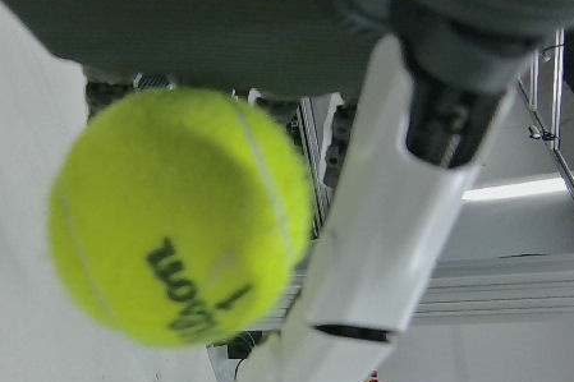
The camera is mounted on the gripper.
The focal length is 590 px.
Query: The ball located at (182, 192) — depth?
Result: 11.2 centimetres.
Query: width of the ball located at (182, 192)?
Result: 5.4 centimetres.
